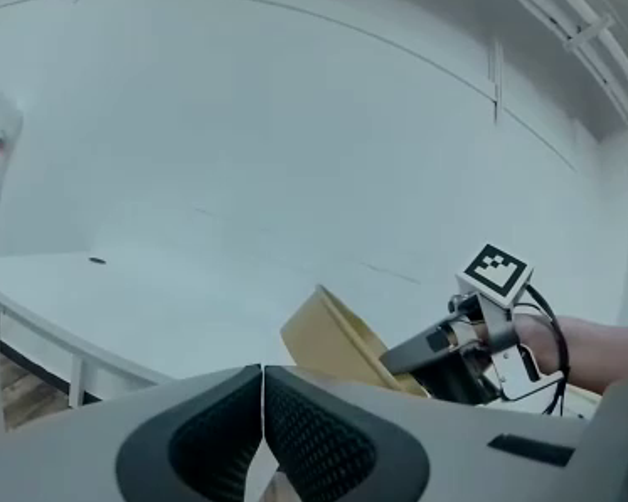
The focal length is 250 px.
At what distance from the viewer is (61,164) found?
793 mm

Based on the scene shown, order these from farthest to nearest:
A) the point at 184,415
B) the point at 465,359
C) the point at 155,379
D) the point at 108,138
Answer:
1. the point at 108,138
2. the point at 155,379
3. the point at 465,359
4. the point at 184,415

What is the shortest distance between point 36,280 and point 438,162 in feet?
5.322

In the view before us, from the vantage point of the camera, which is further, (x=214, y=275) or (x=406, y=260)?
(x=406, y=260)

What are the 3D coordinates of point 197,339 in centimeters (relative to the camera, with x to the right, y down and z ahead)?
(-27.1, 21.5, 54.5)

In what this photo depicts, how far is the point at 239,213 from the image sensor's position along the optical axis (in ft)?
3.253

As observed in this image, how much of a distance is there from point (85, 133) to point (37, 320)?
100.5 centimetres

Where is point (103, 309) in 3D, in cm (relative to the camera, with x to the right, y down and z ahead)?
(-49.3, 14.3, 46.8)

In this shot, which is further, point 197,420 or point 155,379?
point 155,379

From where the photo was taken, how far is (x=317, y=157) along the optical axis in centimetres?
106.3

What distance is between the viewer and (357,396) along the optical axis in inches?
3.43

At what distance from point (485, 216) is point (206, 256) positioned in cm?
140.4

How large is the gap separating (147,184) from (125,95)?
1.578ft

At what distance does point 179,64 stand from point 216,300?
3.601 feet

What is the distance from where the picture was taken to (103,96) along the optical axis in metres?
0.833

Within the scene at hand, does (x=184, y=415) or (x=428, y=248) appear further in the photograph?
(x=428, y=248)

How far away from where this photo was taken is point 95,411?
5.2cm

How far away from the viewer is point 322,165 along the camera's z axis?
1.068 meters

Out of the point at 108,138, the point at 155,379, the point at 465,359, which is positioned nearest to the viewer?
the point at 465,359

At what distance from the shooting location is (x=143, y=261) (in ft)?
2.960

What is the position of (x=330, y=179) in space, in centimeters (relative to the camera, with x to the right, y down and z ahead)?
(7.7, -30.5, 107.8)

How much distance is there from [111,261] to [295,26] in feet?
4.669

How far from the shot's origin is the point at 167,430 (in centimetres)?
5.5
